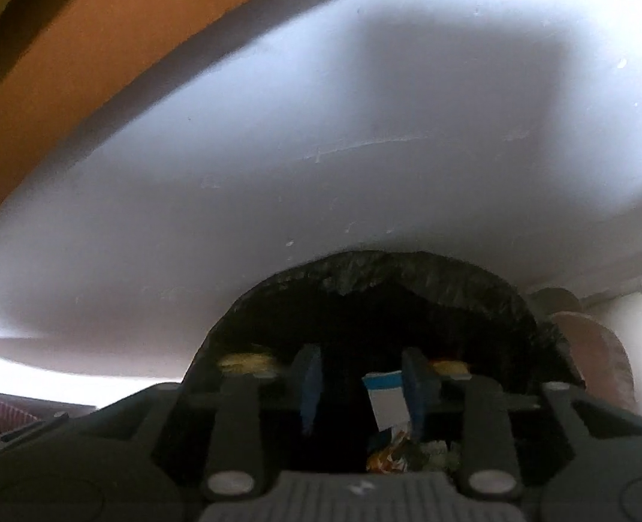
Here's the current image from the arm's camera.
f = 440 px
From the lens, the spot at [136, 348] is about 40 cm away.
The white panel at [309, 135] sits 17 cm from the camera.
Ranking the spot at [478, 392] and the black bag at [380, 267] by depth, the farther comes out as the black bag at [380, 267].
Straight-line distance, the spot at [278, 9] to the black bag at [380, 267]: 16 cm.
